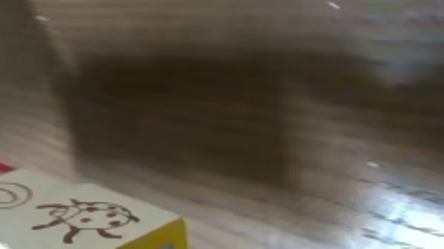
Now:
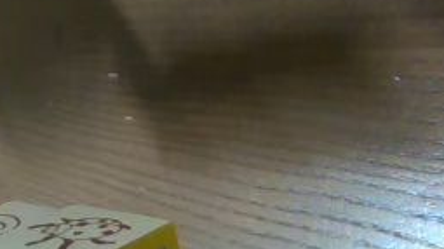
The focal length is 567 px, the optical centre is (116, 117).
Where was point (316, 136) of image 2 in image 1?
[246, 82]
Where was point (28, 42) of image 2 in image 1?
out of view
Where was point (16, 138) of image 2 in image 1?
out of view
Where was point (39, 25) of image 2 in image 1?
out of view
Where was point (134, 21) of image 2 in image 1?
out of view
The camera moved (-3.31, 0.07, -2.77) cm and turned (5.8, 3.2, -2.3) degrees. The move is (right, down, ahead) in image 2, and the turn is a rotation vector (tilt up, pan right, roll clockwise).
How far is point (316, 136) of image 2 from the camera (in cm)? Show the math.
Same point in image 1: (246, 82)
Lens distortion: small
Without the rotation = (246, 82) rotated by (-5.8, -3.2, 2.3) degrees = (213, 144)
Shift in x = 213 - 316 = -103 px
Pixels from centre = 213 - 116 = 97 px
Depth = (focal length * move right - pixels from centre * move ahead) / shift = (567 * (-3.31) - 97 * (-2.77)) / (-103) = (-1876.77 - (-268.69)) / (-103) = -1608.08 / (-103) = 15.6 cm
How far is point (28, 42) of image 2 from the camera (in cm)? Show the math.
Same point in image 1: out of view, so can't triangulate
Depth by eye ≈ 25.6 cm
